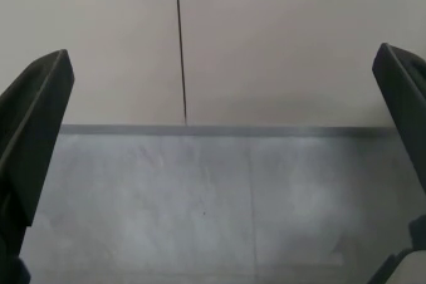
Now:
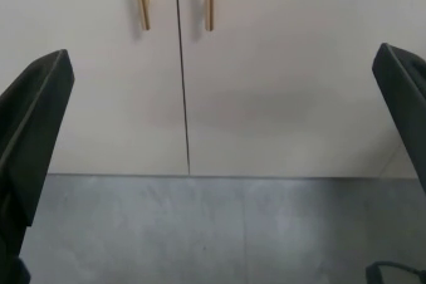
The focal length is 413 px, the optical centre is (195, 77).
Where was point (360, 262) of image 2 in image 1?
[391, 226]
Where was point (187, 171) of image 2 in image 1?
[184, 122]
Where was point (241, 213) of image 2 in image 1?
[248, 173]
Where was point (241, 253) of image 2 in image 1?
[248, 218]
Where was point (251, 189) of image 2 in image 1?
[259, 146]
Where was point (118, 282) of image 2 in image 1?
[101, 253]
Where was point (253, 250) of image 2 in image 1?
[262, 215]
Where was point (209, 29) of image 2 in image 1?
out of view
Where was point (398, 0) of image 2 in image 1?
out of view
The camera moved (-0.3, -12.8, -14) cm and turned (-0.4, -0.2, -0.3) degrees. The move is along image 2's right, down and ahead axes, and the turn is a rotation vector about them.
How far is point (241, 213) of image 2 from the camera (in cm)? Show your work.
Match in image 1: (248, 173)
Lens distortion: small
With the camera's turn undone = (248, 173) rotated by (0.4, 0.2, 0.3) degrees = (249, 170)
Disparity in y = 170 - 213 = -43 px
Pixels from centre = 170 - 77 = 93 px
Depth = (focal length × move down - pixels from centre × move ahead) / disparity = (413 × (-12.8) - 93 × (-14)) / (-43) = (-5286.4 - (-1302)) / (-43) = -3984.4 / (-43) = 92.7 cm
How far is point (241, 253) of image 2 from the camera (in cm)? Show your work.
Match in image 1: (248, 218)
Lens distortion: small
With the camera's turn undone = (248, 218) rotated by (0.4, 0.2, 0.3) degrees = (249, 215)
Disparity in y = 215 - 253 = -38 px
Pixels from centre = 215 - 77 = 138 px
Depth = (focal length × move down - pixels from centre × move ahead) / disparity = (413 × (-12.8) - 138 × (-14)) / (-38) = (-5286.4 - (-1932)) / (-38) = -3354.4 / (-38) = 88.3 cm
